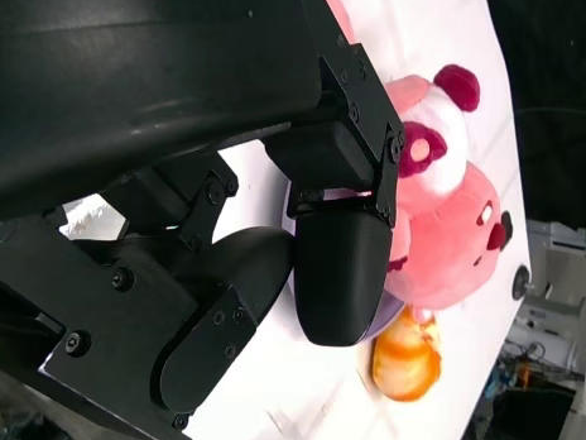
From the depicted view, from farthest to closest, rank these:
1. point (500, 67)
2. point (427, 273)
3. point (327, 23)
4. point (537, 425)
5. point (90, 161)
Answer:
point (537, 425) > point (500, 67) > point (427, 273) > point (327, 23) > point (90, 161)

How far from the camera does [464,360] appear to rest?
64.4 centimetres

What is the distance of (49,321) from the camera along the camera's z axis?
81 millimetres

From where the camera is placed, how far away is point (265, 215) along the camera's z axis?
0.330 metres

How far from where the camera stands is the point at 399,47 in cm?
41.5

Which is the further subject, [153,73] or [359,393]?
[359,393]

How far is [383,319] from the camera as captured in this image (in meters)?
0.422

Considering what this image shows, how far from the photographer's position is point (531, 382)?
2.269m

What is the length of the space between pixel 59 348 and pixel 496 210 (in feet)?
1.092

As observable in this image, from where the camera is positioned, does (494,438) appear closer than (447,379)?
No

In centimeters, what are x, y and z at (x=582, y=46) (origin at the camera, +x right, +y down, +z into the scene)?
(46.2, -27.8, 77.1)

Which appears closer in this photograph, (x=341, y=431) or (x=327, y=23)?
(x=327, y=23)

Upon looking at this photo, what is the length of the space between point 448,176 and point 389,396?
0.240 m

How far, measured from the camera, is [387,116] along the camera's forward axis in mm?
141

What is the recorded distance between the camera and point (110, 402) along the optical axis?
8.7 centimetres

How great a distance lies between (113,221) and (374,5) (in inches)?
10.04

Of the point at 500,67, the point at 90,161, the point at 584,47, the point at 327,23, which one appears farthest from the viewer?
the point at 584,47

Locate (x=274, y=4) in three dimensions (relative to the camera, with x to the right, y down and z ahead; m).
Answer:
(-0.003, -0.037, 0.087)

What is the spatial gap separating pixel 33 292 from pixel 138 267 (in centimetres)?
1.9

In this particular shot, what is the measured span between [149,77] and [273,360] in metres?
0.316

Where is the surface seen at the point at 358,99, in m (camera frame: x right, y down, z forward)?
(0.017, -0.030, 0.127)

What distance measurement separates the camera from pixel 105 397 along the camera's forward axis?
0.086 meters

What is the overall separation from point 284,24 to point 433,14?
0.408 m
